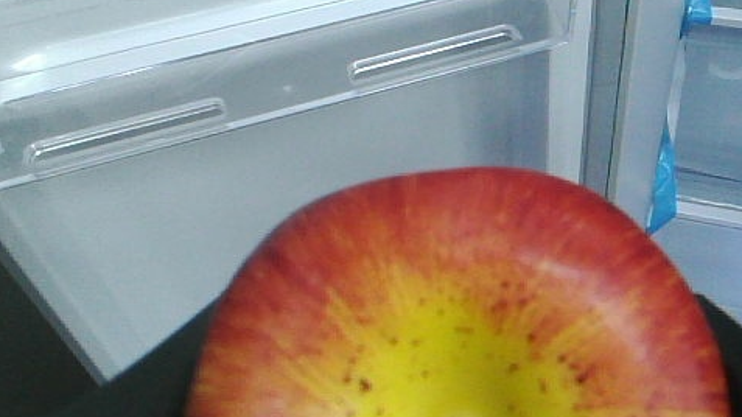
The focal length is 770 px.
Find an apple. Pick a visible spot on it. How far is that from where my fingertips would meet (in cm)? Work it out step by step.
Where the fingertips would meet: at (468, 343), depth ~ 12.0 cm
Apple: at (456, 333), depth ~ 8.9 cm
Ahead = object depth - fingertip depth = 8.9 - 12.0 = -3.1 cm
Right of the fingertips ~ -0.1 cm
Down from the fingertips ~ -0.9 cm
Total distance = sqrt(ahead**2 + right**2 + down**2) = sqrt((-3.1)**2 + (-0.1)**2 + (-0.9)**2) = 3.2 cm
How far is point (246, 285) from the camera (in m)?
0.094
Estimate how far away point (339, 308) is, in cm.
8.9
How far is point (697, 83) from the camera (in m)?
1.051
